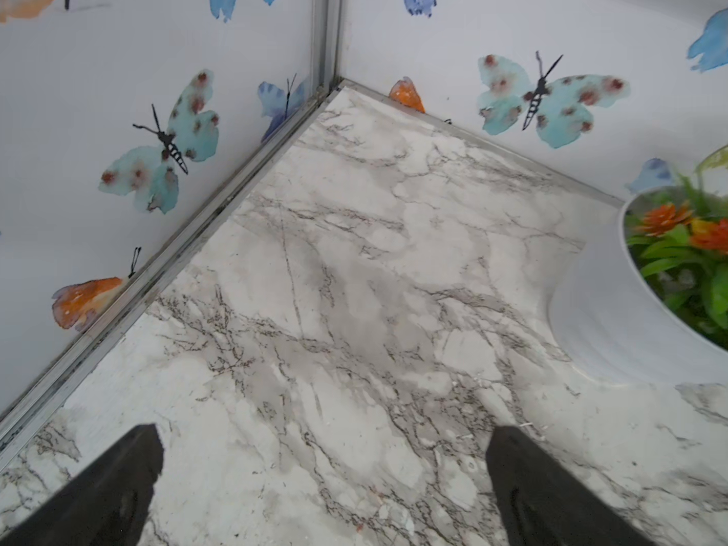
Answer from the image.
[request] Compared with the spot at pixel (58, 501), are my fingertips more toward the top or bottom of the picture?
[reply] top
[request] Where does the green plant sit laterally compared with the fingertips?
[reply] right by 227 mm
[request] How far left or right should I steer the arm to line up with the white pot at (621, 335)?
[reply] right by 210 mm
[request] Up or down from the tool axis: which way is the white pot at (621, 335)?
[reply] down
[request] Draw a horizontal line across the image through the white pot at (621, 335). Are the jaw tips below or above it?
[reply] below
